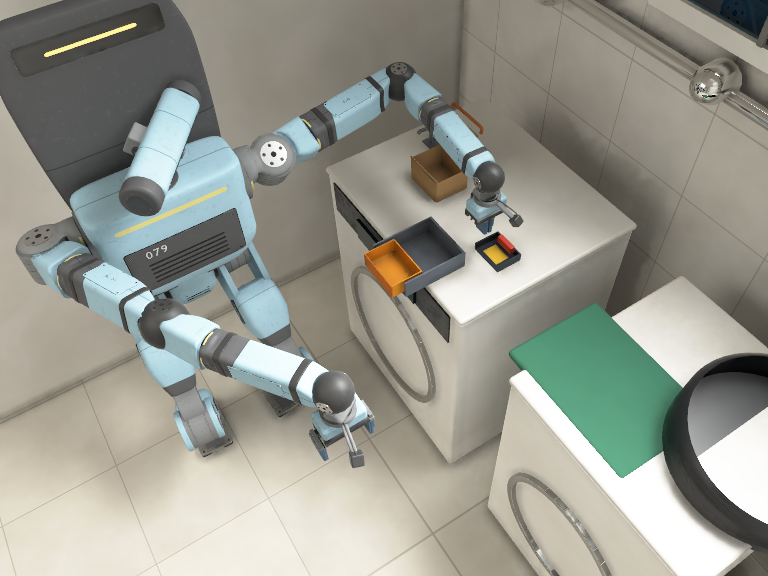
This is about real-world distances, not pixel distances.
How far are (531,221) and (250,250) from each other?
0.848 metres

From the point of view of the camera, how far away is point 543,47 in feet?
7.603

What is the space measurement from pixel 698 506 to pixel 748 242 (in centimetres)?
79.6

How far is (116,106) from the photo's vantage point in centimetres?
158.7

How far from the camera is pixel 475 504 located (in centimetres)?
244.7

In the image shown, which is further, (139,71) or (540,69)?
(540,69)

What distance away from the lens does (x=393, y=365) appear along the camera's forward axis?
259.1cm

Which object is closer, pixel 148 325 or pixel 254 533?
pixel 148 325

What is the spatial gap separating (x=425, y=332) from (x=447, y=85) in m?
1.208

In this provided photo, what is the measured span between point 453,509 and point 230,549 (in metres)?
0.776

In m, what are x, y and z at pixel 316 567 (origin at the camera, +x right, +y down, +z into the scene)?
(-0.225, 0.932, 2.338)

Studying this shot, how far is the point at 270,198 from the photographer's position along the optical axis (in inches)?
107.40

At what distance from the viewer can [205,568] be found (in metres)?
2.352

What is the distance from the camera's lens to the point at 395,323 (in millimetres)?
2334

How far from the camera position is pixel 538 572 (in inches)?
89.34

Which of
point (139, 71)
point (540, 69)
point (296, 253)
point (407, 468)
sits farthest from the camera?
point (296, 253)

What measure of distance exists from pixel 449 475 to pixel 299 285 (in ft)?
3.533

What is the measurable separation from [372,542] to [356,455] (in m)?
1.269

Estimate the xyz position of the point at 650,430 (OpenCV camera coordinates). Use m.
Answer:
(0.631, 0.337, 1.659)

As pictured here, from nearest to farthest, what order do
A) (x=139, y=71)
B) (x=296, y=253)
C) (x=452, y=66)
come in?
(x=139, y=71) → (x=452, y=66) → (x=296, y=253)

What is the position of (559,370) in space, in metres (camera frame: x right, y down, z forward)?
(0.443, 0.208, 1.770)

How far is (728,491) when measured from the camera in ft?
5.130

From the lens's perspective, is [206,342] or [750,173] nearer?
[206,342]
